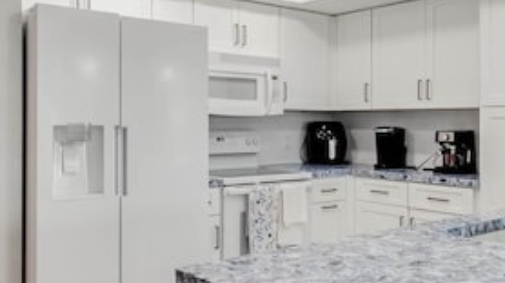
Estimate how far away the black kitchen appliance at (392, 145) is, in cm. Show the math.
Endpoints: (390, 126), (390, 169)
Real size: about 33.7 cm
Apparent size = 169 - 126 = 43 px
Focal length: about 610 px
Distance = focal length * real size / apparent size = 610 * 33.7 / 43 = 478.1 cm
